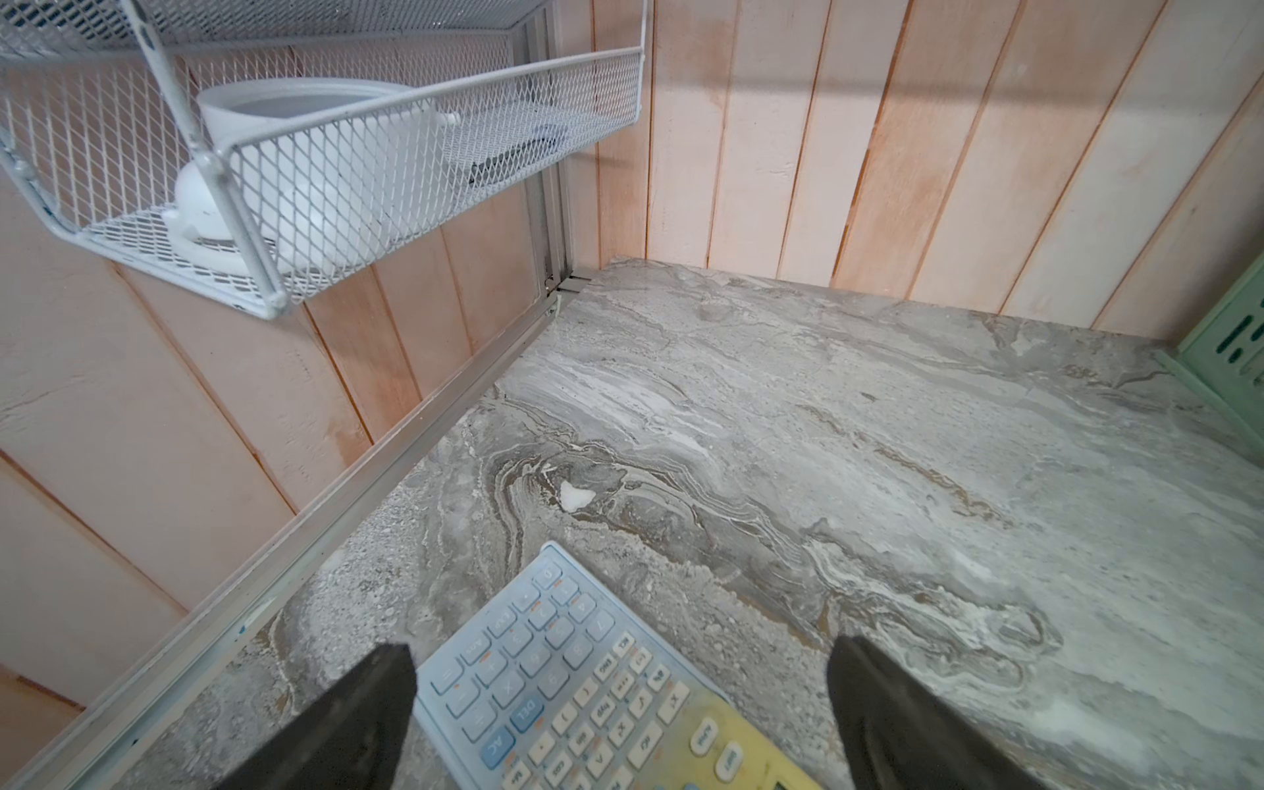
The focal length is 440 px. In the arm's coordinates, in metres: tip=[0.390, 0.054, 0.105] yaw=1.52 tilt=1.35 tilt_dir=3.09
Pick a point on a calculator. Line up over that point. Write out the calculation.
Calculator: at (588, 690)
Spot straight below the gripper: (625, 768)
Error right in the image ≈ -0.014 m
Error up in the image ≈ 0.022 m
Image right, in the arm's axes = (cos(yaw), sin(yaw)) = (cos(1.52), sin(1.52)) = (0.051, 0.999)
Image up, in the arm's axes = (-sin(yaw), cos(yaw)) = (-0.999, 0.051)
Move = error right × image right + error up × image up = -0.014 × (0.051, 0.999) + 0.022 × (-0.999, 0.051) = (-0.023, -0.013) m
Goal = tip + move = (0.390, 0.054) + (-0.023, -0.013) = (0.367, 0.041) m
Length of the move = √((-0.023)² + (-0.013)²) = 0.026 m
Lined up to begin with (within 0.02 m)? 0.026 ≥ 0.02, so no
